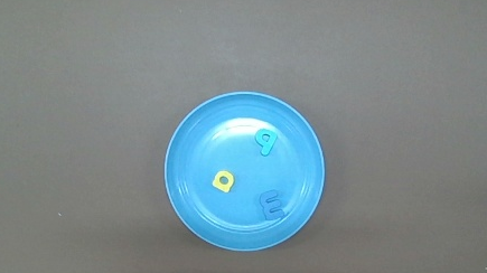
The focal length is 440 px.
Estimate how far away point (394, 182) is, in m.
0.565
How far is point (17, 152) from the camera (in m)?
0.563
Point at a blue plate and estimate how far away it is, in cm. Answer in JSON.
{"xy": [243, 159], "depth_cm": 55.7}
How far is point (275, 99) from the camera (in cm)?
52.5
